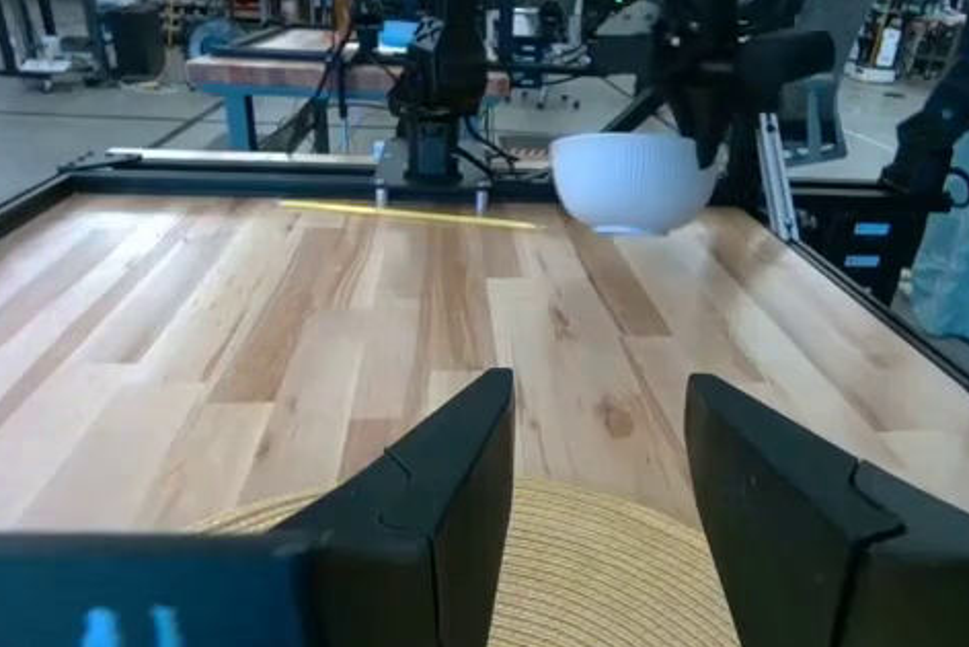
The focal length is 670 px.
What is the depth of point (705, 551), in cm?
31.3
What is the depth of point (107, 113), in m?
3.576
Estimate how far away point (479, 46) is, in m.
0.675
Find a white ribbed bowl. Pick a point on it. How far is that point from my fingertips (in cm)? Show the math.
Where the fingertips would meet: pixel (614, 407), depth ≈ 11.0 cm
White ribbed bowl: pixel (633, 183), depth ≈ 51.6 cm
Forward = object depth − fingertip depth = 51.6 − 11.0 = 40.6 cm
Right of the fingertips ≈ 5.3 cm
Down from the fingertips ≈ -10.2 cm
Total distance = √(forward² + right² + down²) = √(40.6² + 5.3² + (-10.2)²) = 42.2 cm
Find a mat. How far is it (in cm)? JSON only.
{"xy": [590, 563], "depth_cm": 30.3}
